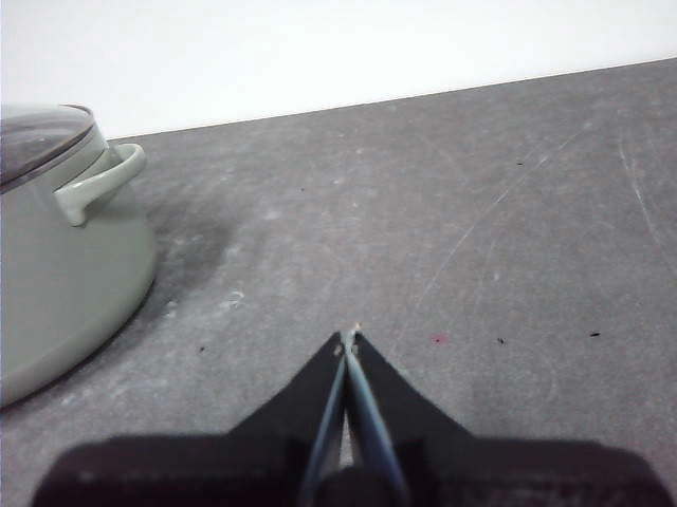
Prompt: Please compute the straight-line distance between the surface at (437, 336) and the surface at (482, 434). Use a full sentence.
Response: The estimated distance from the surface at (482, 434) to the surface at (437, 336) is 7.3 centimeters.

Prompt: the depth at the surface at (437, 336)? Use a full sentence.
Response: Looking through the camera, the surface at (437, 336) is about 29.8 centimeters away.

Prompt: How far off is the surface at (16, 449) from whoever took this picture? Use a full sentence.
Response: From the viewpoint of this photo, the surface at (16, 449) is 27.9 centimeters away.

